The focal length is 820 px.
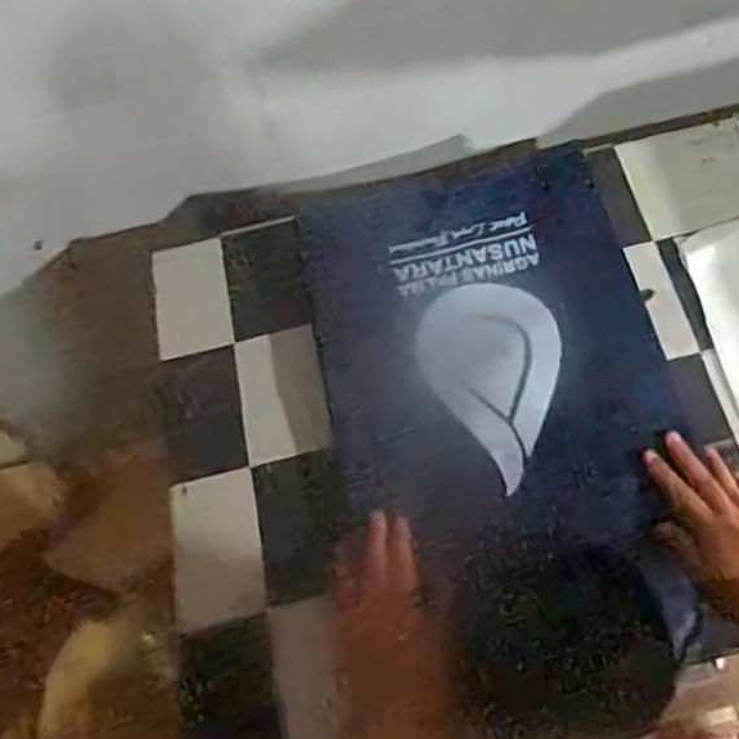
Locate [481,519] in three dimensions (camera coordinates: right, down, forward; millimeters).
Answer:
(95, 124, 682)

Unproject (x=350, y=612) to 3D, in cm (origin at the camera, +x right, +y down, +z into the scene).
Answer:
(-1.2, 19.7, 69.1)

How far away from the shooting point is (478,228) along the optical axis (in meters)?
0.80

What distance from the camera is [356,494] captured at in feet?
2.38

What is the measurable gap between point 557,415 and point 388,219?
0.26 metres

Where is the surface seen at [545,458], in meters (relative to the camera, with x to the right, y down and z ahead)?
(0.152, 0.076, 0.696)

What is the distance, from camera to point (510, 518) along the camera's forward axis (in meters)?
0.68

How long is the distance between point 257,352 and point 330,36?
308mm

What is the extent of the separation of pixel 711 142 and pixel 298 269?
44.5 centimetres

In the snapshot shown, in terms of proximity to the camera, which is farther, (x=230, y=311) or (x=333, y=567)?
(x=230, y=311)

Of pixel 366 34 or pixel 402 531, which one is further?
pixel 366 34

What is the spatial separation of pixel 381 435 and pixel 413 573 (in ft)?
0.42

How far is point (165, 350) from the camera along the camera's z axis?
0.82m

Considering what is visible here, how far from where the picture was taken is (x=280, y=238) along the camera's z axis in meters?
0.84

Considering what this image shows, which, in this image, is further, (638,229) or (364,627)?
(638,229)

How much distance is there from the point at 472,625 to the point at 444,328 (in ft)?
0.87

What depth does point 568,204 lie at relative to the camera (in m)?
0.78

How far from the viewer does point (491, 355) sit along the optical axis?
75.4 centimetres

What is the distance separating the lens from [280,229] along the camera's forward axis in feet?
2.79

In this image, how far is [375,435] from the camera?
74.7 cm

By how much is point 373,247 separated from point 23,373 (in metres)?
0.50
